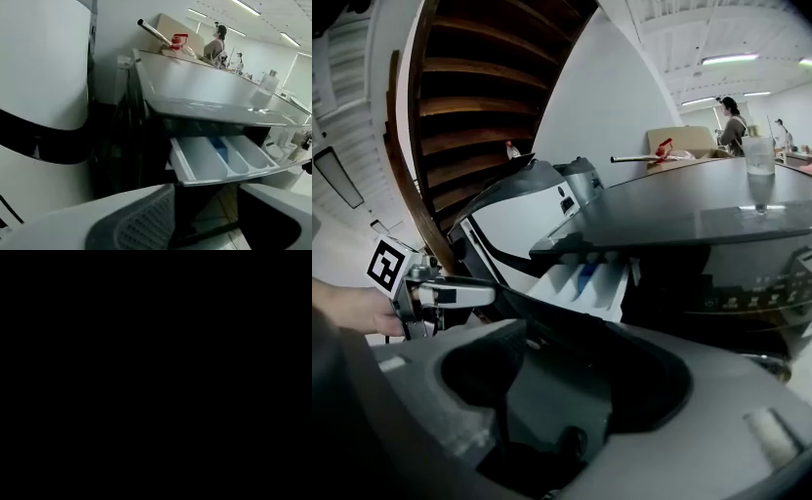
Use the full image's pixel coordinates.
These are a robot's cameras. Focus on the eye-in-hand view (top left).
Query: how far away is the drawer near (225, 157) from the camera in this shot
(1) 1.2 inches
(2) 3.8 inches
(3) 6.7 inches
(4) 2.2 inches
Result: (3)
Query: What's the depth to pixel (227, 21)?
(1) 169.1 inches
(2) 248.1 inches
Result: (1)
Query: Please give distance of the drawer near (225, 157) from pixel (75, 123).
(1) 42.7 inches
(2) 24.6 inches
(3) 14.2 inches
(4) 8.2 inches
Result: (3)
